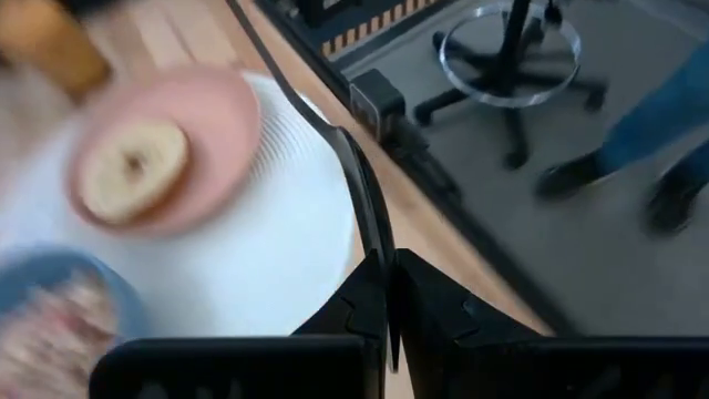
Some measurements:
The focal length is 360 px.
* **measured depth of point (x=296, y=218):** 0.33 m.
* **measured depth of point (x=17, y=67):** 0.50 m.
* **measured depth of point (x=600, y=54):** 1.28 m.
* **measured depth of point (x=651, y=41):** 1.28 m.
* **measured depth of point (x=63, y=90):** 0.45 m.
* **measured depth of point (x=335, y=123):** 0.39 m.
